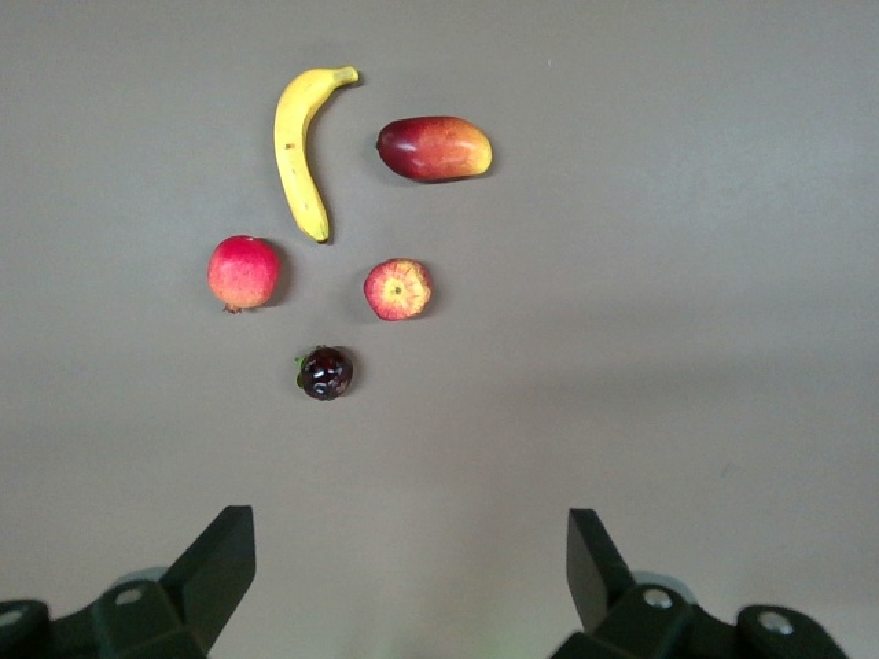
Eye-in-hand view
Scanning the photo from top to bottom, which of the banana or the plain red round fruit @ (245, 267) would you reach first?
the banana
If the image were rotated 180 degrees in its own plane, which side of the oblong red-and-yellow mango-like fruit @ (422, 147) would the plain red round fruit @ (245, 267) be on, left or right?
right
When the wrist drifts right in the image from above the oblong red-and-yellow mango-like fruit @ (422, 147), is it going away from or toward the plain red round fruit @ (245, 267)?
away from
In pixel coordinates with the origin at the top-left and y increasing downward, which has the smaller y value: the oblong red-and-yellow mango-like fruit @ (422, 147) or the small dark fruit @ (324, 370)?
the oblong red-and-yellow mango-like fruit
